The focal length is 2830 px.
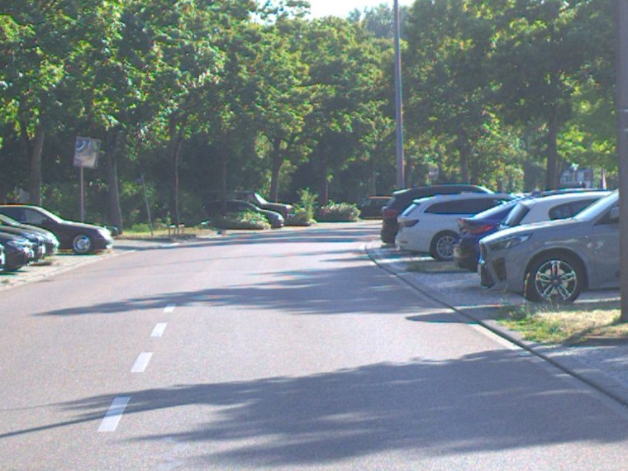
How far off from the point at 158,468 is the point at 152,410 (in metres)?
4.24

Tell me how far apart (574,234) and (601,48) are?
50.9ft

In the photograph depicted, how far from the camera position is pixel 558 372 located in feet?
82.1

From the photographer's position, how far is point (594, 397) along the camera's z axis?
72.0 feet

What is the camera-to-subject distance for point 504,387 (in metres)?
22.8

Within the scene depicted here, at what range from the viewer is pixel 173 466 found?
1704 centimetres

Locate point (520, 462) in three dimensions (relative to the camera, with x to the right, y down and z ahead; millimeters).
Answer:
(1238, 1349, 16943)

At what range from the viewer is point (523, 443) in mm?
18224

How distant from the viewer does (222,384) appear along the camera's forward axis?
2376cm

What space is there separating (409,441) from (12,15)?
134 feet

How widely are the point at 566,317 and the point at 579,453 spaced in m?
14.5

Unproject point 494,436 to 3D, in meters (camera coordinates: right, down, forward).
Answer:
(1.20, 1.33, 18.75)

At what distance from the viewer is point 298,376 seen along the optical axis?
973 inches

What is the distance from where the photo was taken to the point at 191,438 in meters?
18.9

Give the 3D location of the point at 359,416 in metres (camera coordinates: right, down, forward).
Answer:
(0.33, 1.29, 20.20)

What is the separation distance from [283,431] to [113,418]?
1.67m

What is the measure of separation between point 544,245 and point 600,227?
75 centimetres

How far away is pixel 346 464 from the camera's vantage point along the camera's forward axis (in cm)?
1694
